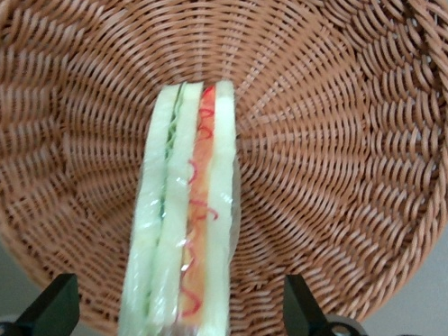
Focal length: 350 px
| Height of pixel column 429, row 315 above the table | 0.000 m. |
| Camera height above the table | 0.252 m. |
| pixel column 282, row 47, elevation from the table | 0.017 m. |
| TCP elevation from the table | 0.109 m. |
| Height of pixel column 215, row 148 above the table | 0.065 m. |
